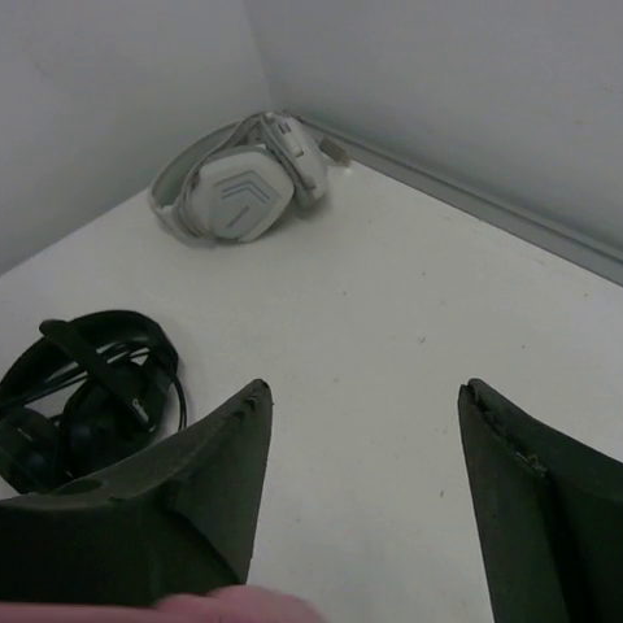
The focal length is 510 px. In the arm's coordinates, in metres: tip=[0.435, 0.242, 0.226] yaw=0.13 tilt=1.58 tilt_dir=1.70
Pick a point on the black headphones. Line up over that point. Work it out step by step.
Black headphones: pixel (109, 421)
Going straight down, the gripper lands at: (422, 602)
Offset right in the picture ≈ -0.220 m
Offset up in the picture ≈ 0.114 m
Picture right, in the arm's axes = (cos(yaw), sin(yaw)) = (cos(0.13), sin(0.13)) = (0.992, 0.130)
Picture up, in the arm's axes = (-sin(yaw), cos(yaw)) = (-0.130, 0.992)
Move = offset right × picture right + offset up × picture up = -0.220 × (0.992, 0.130) + 0.114 × (-0.130, 0.992) = (-0.233, 0.084) m
Goal = tip + move = (0.435, 0.242) + (-0.233, 0.084) = (0.202, 0.326) m
Distance to move = √((-0.233)² + 0.084²) = 0.248 m
Lined up to begin with (within 0.02 m)? 0.248 ≥ 0.02, so no
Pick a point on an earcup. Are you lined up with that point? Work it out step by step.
Earcup: pixel (25, 451)
Going straight down, the gripper lands at: (422, 602)
Offset right in the picture ≈ -0.274 m
Offset up in the picture ≈ 0.091 m
Picture right, in the arm's axes = (cos(yaw), sin(yaw)) = (cos(0.13), sin(0.13)) = (0.992, 0.130)
Picture up, in the arm's axes = (-sin(yaw), cos(yaw)) = (-0.130, 0.992)
Move = offset right × picture right + offset up × picture up = -0.274 × (0.992, 0.130) + 0.091 × (-0.130, 0.992) = (-0.284, 0.055) m
Goal = tip + move = (0.435, 0.242) + (-0.284, 0.055) = (0.151, 0.297) m
Distance to move = √((-0.284)² + 0.055²) = 0.289 m
Lined up (within 0.02 m)? 0.289 ≥ 0.02, so no
